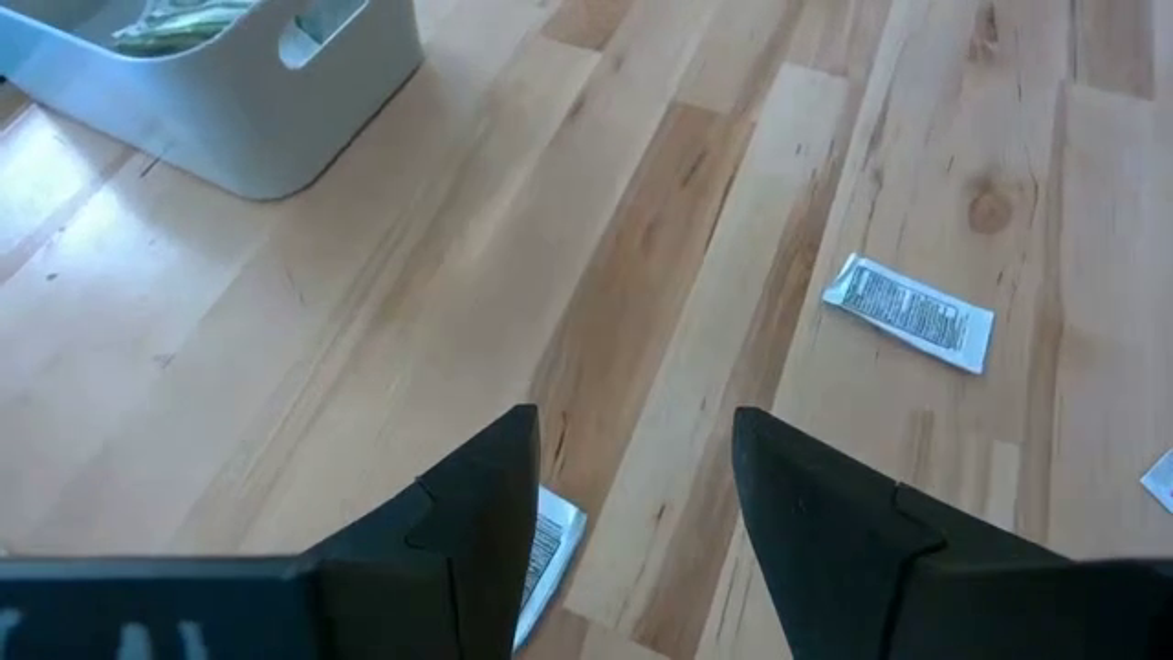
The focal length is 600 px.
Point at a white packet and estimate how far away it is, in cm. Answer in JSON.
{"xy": [946, 327], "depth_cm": 23.7}
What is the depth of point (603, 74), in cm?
30.5
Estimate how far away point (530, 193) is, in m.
0.27
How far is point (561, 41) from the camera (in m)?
0.32
